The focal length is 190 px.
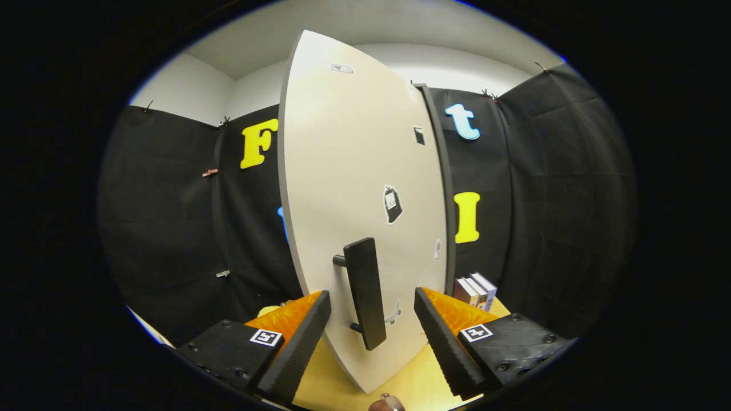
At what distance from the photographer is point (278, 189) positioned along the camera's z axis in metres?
0.87

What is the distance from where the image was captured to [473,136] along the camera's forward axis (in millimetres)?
859

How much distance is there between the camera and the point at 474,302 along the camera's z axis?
477 mm

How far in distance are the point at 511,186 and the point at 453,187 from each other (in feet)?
1.36

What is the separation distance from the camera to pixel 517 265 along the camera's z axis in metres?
0.82

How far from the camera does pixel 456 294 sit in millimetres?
610

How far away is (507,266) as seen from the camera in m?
0.90

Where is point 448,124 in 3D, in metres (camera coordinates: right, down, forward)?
(0.432, -0.564, 0.862)

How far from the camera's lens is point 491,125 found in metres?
0.85

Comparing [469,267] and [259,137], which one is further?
[469,267]

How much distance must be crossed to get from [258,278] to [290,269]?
245 millimetres

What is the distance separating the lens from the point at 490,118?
84.7 centimetres

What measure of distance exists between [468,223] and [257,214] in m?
1.14

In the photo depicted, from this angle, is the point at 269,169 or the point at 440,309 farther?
the point at 269,169

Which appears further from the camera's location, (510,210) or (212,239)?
(510,210)

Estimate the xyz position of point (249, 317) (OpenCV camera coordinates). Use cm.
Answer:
(-77.0, 76.2, 82.4)

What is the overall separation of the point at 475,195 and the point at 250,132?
1.35m

